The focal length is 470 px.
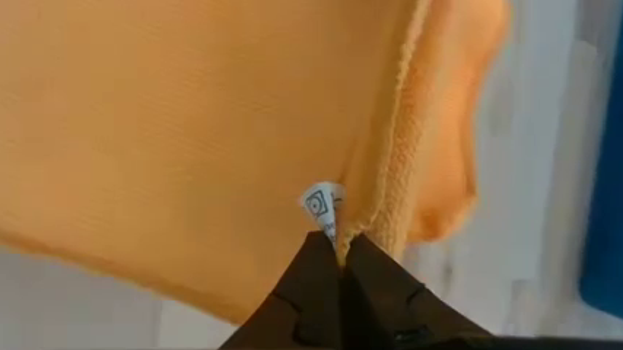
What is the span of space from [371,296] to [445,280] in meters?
0.166

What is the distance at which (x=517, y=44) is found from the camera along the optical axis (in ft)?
0.792

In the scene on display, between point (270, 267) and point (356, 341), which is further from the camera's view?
point (270, 267)

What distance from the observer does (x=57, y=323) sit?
0.146 metres

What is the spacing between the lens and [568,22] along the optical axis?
0.855 feet

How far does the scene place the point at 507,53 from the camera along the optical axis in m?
0.238

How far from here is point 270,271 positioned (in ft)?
0.521

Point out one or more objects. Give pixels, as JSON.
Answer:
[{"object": "small white label", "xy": [318, 204]}]

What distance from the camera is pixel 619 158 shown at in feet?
0.939

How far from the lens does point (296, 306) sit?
70 mm

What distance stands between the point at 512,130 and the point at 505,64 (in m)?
0.033

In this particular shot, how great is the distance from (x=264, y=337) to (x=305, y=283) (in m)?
0.018

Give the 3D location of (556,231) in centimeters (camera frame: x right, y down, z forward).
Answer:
(13.3, 3.1, 26.8)

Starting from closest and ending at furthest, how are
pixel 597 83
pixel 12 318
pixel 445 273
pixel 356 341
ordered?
pixel 356 341, pixel 12 318, pixel 445 273, pixel 597 83

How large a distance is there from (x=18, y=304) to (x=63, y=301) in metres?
0.013

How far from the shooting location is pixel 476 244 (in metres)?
0.237

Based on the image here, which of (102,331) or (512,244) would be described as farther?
(512,244)

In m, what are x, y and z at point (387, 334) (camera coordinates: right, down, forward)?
(0.010, 0.021, 0.064)
